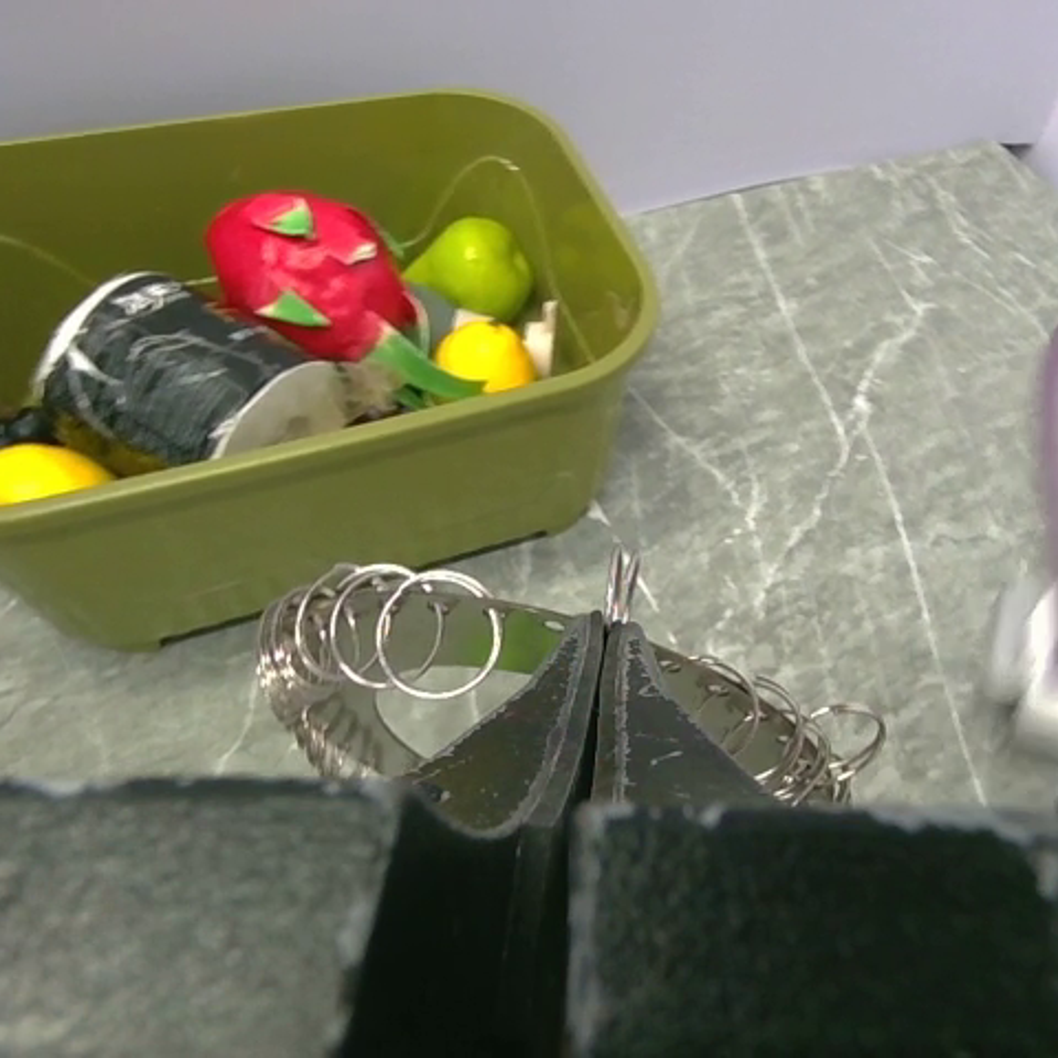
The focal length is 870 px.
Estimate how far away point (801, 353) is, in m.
0.694
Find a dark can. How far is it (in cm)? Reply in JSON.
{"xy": [150, 380], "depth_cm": 39.9}
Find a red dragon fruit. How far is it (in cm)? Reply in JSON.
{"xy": [303, 263], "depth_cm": 46.5}
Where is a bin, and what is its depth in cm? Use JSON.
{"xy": [131, 563], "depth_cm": 41.4}
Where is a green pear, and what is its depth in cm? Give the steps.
Pixel: (474, 263)
Endpoints: (435, 241), (530, 291)
Apparent size = √((530 - 435)² + (291 - 241)²) = 107 px
Physical size ≈ 7.3 cm
Distance = focal length × physical size / apparent size = 870 × 7.3 / 107 = 59.4 cm
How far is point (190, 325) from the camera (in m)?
0.411
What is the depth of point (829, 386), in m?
0.676
